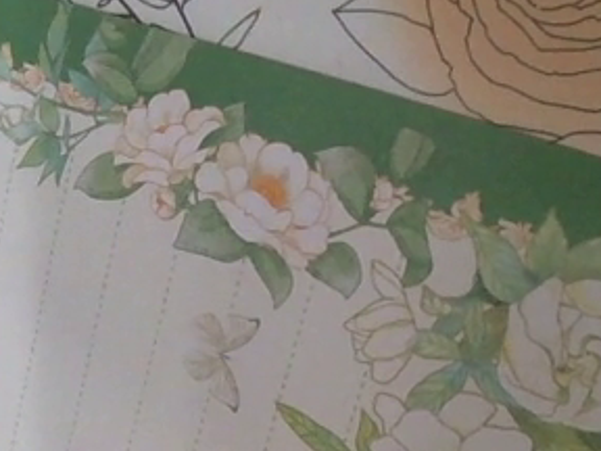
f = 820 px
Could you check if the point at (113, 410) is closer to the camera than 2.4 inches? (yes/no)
no
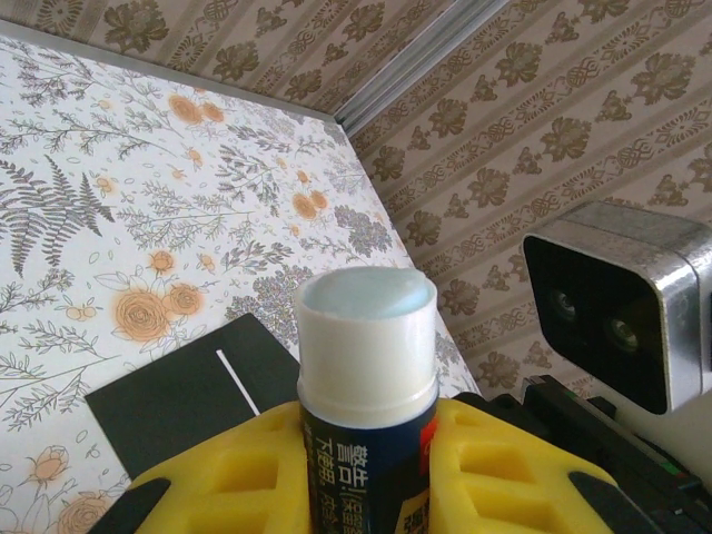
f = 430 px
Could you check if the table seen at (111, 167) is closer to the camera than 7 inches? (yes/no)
no
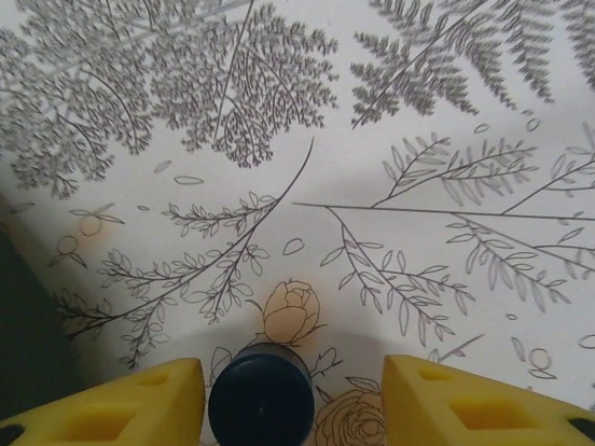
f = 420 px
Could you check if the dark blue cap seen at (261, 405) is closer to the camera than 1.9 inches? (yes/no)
no
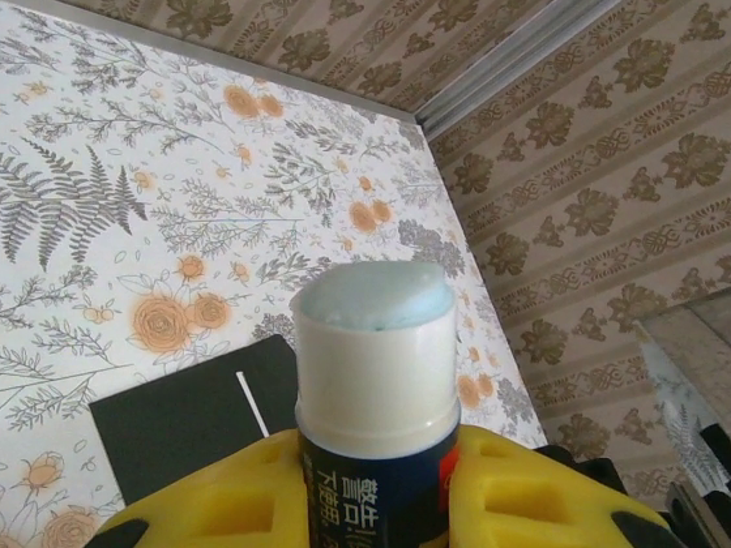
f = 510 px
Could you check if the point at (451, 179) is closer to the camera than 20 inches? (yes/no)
no
